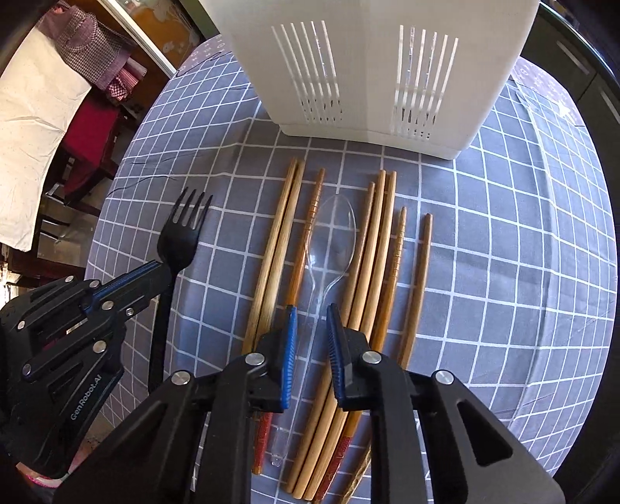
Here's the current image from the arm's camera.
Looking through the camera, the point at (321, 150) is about 15 centimetres away.
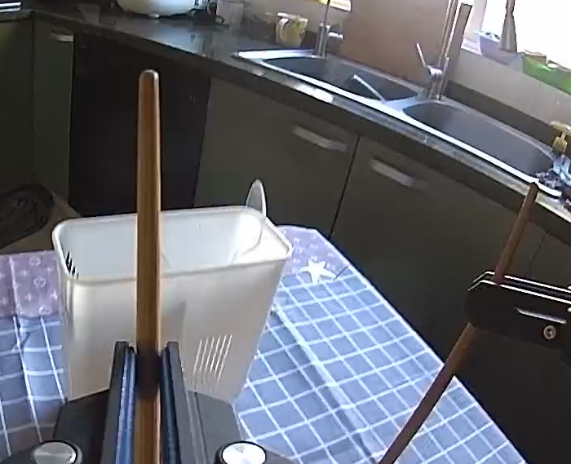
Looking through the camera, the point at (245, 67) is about 109 centimetres away.
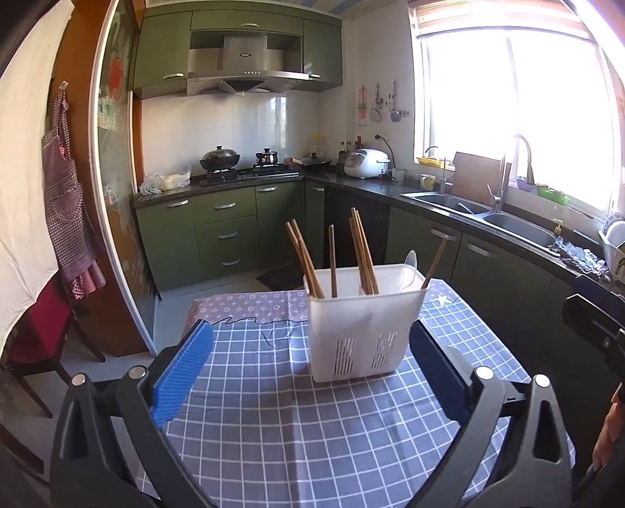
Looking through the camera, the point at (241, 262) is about 181 centimetres away.
